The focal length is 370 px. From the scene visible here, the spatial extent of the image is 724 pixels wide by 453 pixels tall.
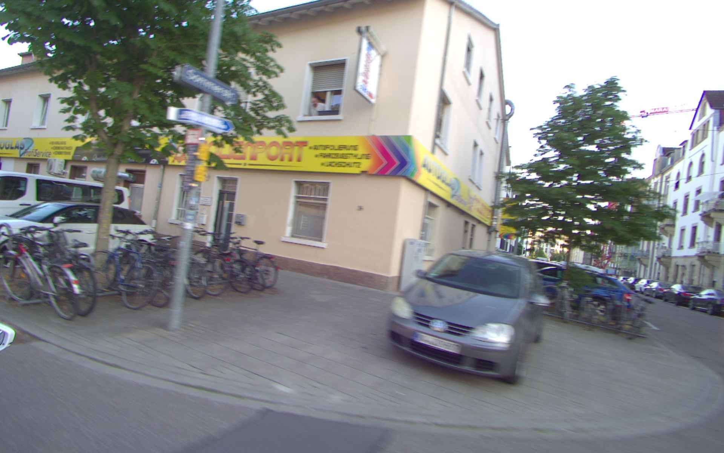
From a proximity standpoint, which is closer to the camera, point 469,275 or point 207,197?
point 469,275

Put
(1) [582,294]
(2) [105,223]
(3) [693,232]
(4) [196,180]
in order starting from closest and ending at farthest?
(4) [196,180] < (2) [105,223] < (1) [582,294] < (3) [693,232]

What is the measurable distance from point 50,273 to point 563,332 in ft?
30.8

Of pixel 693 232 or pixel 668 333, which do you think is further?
pixel 693 232

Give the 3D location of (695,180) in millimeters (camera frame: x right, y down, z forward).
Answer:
(32859, -5325, 36841)

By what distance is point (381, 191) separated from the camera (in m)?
9.99

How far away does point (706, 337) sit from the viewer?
11.3 metres

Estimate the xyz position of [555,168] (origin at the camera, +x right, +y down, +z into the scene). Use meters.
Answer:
(5.59, -1.90, 10.87)

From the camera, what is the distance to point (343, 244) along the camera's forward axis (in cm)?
1041

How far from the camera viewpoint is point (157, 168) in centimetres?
1448

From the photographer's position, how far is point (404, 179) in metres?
9.84

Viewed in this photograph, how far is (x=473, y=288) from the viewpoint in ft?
17.6

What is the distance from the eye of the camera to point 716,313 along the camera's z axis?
69.0 feet

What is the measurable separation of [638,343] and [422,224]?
5.99m

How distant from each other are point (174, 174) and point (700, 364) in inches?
633

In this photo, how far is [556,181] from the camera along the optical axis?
11003 mm

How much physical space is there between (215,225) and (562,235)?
1228 centimetres

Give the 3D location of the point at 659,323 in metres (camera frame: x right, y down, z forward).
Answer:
(10.54, 2.98, 13.27)

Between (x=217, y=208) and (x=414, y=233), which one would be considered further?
(x=217, y=208)

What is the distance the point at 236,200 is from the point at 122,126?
5.28 m

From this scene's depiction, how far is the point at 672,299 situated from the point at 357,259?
89.7 feet

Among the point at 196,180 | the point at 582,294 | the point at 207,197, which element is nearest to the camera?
the point at 196,180

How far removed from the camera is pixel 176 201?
550 inches
